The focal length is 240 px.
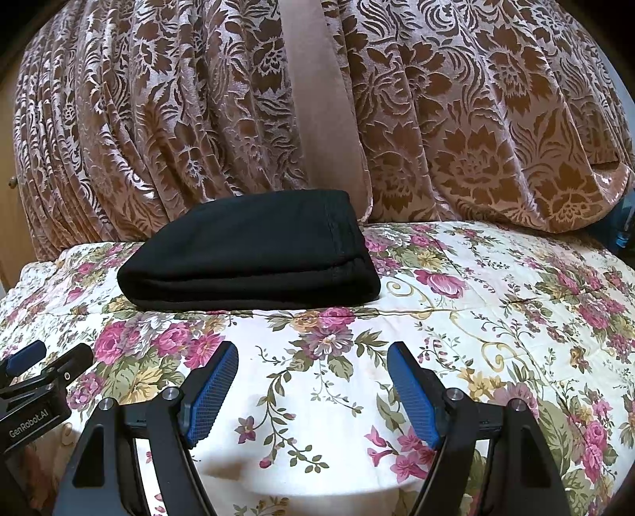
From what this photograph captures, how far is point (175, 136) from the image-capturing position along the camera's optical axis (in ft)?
1.184

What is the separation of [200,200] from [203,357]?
384mm

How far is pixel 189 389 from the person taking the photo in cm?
7.5

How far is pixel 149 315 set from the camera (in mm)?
224

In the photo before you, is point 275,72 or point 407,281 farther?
point 275,72

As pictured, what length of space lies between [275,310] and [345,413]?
0.409ft

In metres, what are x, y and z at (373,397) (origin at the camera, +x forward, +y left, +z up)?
(0.148, -0.041, -0.082)

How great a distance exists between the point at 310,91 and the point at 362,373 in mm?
388

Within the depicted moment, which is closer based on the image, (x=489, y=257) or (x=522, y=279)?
(x=522, y=279)

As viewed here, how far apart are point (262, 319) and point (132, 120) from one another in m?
0.498

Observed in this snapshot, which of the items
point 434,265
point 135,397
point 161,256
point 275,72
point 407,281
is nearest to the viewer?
point 135,397

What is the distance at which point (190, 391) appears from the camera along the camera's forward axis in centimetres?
7.4

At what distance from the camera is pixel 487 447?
92 millimetres

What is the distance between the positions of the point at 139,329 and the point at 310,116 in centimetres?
37.8

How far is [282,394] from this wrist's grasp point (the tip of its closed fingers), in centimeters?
5.2

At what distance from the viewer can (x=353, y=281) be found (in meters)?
0.222

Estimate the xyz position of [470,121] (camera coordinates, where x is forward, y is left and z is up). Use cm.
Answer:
(31.6, -29.5, 29.0)

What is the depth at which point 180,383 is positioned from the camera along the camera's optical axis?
0.150 meters

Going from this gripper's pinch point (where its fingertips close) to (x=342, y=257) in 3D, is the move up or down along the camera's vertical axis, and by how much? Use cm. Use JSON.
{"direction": "up", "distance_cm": 5.4}

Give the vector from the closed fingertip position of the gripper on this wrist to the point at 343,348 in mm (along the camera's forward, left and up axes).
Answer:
(60, -23, -21)

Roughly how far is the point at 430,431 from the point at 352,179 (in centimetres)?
38.9

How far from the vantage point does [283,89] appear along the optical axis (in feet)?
1.208

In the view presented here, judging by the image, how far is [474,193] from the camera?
0.417m

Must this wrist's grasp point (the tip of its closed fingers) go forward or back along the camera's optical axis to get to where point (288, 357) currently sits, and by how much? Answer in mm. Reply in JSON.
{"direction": "forward", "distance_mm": 52}

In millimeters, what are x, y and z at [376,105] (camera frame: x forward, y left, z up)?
(341, -112, 299)

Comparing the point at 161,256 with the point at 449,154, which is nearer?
the point at 161,256

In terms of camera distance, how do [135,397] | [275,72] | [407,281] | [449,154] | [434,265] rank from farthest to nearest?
[449,154] > [275,72] > [434,265] > [407,281] > [135,397]
